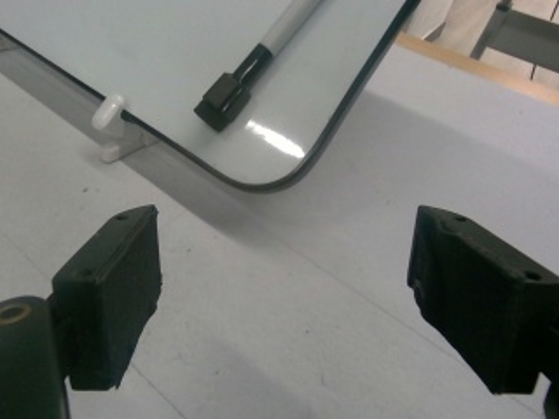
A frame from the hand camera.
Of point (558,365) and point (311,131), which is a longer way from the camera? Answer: point (311,131)
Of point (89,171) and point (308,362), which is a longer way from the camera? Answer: point (89,171)
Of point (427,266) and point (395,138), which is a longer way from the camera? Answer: point (395,138)
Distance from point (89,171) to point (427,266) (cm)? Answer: 19.3 cm
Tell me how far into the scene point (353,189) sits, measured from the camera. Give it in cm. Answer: 24.1 cm
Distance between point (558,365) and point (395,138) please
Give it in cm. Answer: 23.3 cm
